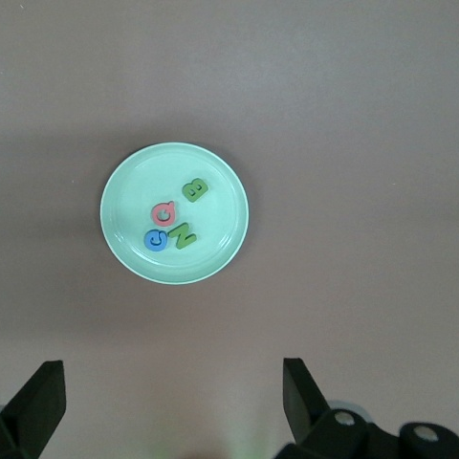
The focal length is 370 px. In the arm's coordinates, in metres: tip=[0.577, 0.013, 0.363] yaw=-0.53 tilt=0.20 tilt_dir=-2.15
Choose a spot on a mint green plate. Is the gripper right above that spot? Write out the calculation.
Mint green plate: pixel (184, 174)
Where the gripper would land: (189, 194)
Error right in the image ≈ -0.007 m
Error up in the image ≈ 0.027 m
Image right, in the arm's axes = (cos(yaw), sin(yaw)) = (cos(-0.53), sin(-0.53)) = (0.863, -0.506)
Image up, in the arm's axes = (-sin(yaw), cos(yaw)) = (0.506, 0.863)
Move = error right · image right + error up · image up = -0.007 · (0.863, -0.506) + 0.027 · (0.506, 0.863) = (0.008, 0.027) m
Goal = tip + move = (0.577, 0.013) + (0.008, 0.027) = (0.585, 0.040) m
Distance to move = √(0.008² + 0.027²) = 0.028 m
Lined up (within 0.02 m)? 0.028 ≥ 0.02, so no
